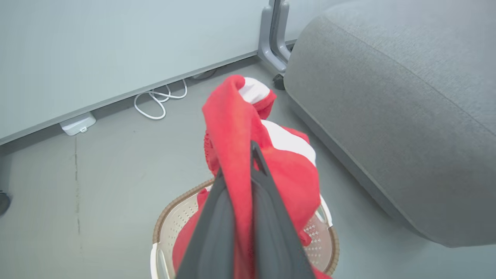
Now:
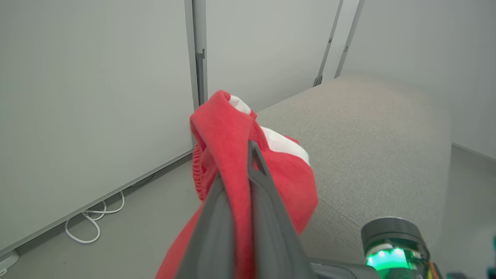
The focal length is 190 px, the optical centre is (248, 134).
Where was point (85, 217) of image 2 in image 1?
[151, 98]
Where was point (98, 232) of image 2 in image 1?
[163, 112]
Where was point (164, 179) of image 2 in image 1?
[225, 78]
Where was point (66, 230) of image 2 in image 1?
[135, 105]
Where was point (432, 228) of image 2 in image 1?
out of view
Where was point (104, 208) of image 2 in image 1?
[168, 93]
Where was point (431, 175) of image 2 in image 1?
out of view
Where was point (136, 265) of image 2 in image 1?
[197, 146]
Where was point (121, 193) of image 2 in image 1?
[183, 81]
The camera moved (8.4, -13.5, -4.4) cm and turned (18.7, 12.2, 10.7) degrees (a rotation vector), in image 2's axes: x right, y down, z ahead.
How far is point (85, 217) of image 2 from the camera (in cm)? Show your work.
In image 1: (151, 98)
Lens distortion: too large to triangulate
Estimated depth ≈ 64.4 cm
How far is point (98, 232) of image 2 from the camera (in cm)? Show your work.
In image 1: (163, 112)
Lens distortion: too large to triangulate
Estimated depth ≈ 60.9 cm
